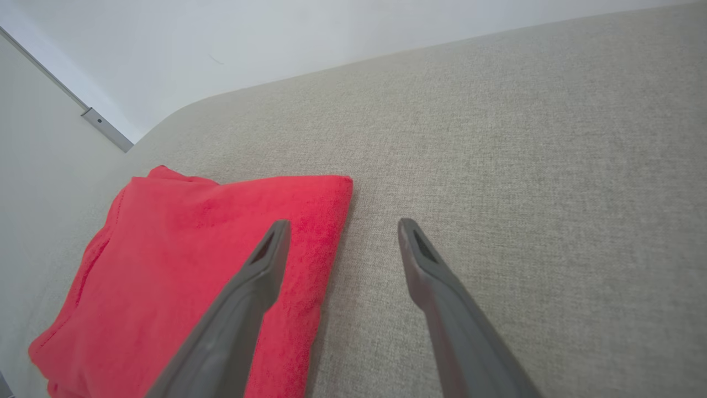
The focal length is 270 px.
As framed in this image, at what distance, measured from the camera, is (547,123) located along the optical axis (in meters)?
0.154

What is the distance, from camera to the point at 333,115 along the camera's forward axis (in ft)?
0.779

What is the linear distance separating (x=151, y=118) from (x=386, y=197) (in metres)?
0.971

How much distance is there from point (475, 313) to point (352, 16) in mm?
494

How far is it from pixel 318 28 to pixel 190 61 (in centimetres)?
34.3

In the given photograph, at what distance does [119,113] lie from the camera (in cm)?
86.2

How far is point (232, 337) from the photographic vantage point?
0.061 metres

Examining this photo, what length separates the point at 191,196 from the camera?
0.184m

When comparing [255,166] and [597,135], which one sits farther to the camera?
[255,166]

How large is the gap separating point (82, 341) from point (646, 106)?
343 millimetres

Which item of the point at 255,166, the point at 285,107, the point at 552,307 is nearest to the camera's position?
the point at 552,307

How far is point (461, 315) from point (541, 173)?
0.105m

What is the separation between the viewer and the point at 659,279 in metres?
0.094

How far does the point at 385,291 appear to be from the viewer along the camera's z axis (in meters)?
0.127

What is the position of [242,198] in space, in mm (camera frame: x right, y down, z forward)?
(-70, 1, 169)

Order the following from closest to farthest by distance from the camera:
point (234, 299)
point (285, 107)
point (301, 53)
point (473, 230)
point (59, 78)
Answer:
point (234, 299), point (473, 230), point (285, 107), point (301, 53), point (59, 78)

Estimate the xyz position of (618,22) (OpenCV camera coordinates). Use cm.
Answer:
(20.9, -13.9, 20.4)

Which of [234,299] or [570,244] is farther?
[570,244]

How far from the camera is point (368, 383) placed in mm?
109

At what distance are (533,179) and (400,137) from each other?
85mm

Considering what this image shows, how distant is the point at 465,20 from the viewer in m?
0.394

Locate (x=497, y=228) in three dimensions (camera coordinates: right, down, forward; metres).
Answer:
(0.066, 0.014, 0.126)
